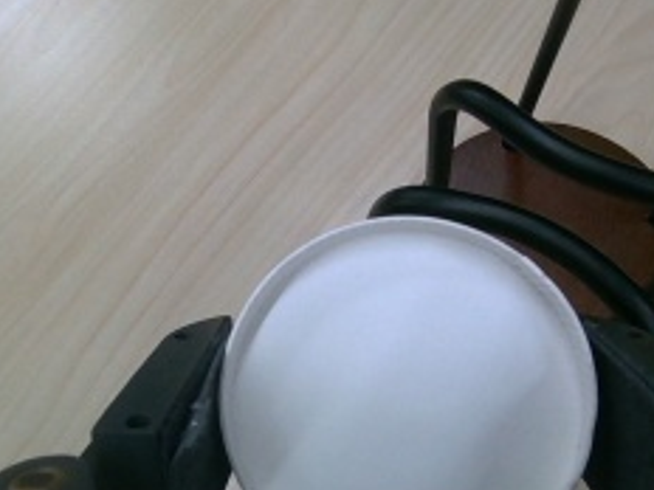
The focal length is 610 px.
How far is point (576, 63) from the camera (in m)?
0.271
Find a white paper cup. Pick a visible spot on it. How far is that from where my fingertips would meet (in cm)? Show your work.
Where the fingertips would meet: pixel (396, 362), depth ≈ 11.4 cm
White paper cup: pixel (407, 384), depth ≈ 8.6 cm
Ahead = object depth − fingertip depth = 8.6 − 11.4 = -2.8 cm
Right of the fingertips ≈ -0.1 cm
Down from the fingertips ≈ 0.1 cm
Straight-line distance = √(ahead² + right² + down²) = √((-2.8)² + (-0.1)² + 0.1²) = 2.8 cm
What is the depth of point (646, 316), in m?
0.090
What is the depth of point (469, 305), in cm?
8.8
